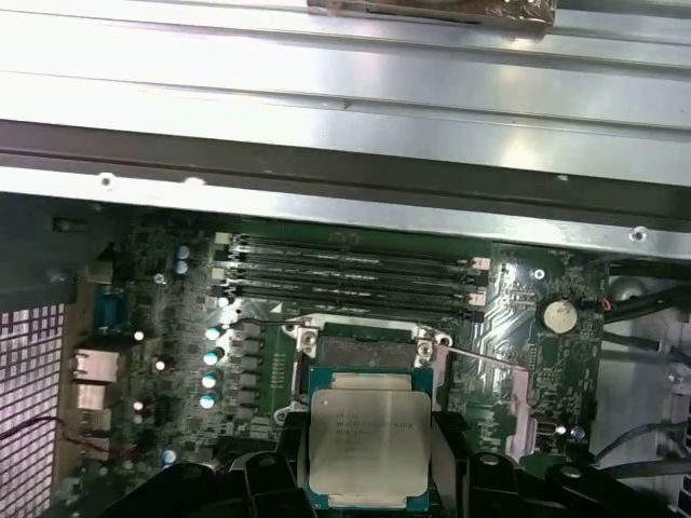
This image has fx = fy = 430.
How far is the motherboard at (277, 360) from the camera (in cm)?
25.5
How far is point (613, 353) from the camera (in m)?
0.276
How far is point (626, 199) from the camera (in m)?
0.109
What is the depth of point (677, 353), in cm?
26.8
